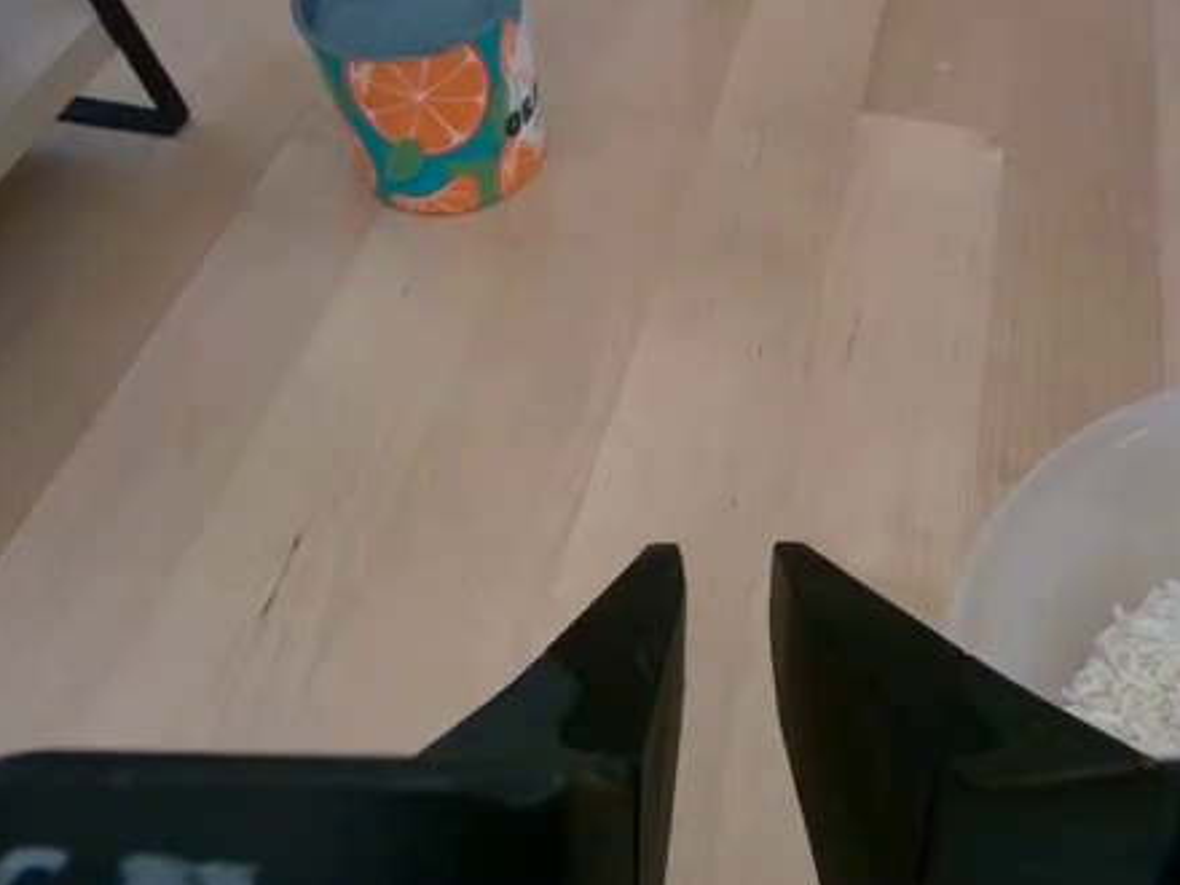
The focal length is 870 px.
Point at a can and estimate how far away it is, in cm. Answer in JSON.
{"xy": [408, 12], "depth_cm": 25.0}
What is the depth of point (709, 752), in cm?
18.6
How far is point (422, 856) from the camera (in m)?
0.036
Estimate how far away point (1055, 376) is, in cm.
23.2
